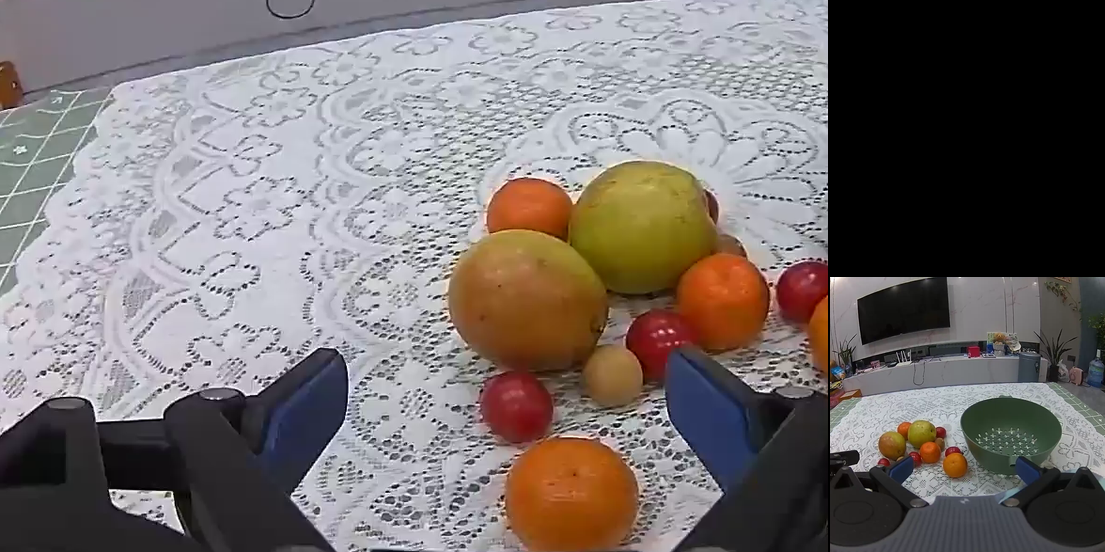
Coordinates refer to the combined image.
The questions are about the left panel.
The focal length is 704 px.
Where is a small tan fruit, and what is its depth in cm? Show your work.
Pixel: (611, 373)
Opposite edges: (613, 345), (613, 408)
Size in pixels = 408 - 345 = 63 px
Physical size ≈ 2.7 cm
Distance from the camera = focal length × physical size / size in pixels = 704 × 2.7 / 63 = 30.2 cm
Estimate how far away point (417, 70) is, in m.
0.585
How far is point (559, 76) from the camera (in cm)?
55.2
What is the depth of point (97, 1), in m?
1.630
